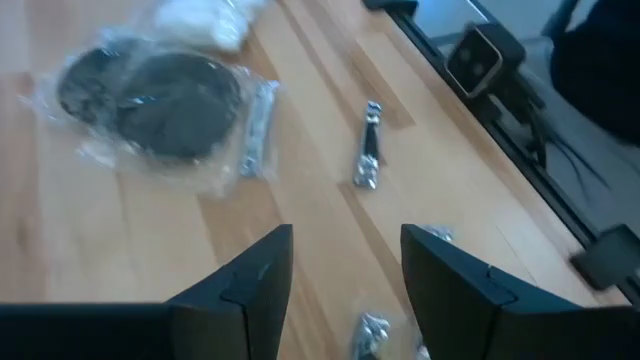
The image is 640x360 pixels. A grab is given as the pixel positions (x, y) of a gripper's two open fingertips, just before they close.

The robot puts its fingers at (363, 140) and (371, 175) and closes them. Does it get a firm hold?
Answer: No

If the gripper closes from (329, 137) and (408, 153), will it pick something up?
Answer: Yes

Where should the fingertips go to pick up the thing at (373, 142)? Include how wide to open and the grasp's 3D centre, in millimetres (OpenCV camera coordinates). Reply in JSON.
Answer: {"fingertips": [[345, 138], [392, 148]], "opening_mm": 36, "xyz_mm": [36, -30, 244]}

